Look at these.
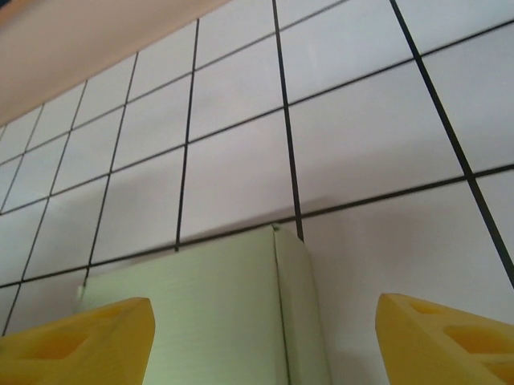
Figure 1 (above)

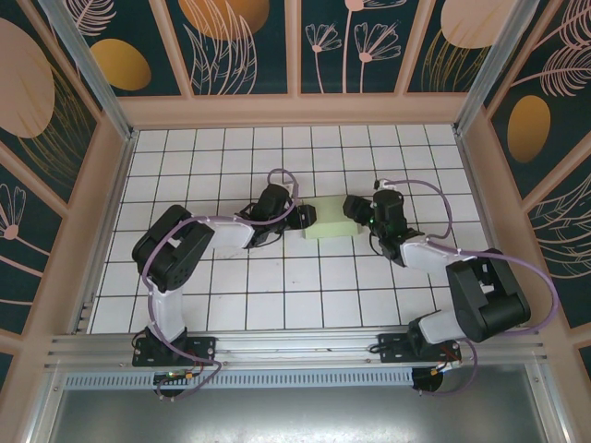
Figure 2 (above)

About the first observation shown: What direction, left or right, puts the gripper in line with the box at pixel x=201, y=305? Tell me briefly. Left, judging by the image.
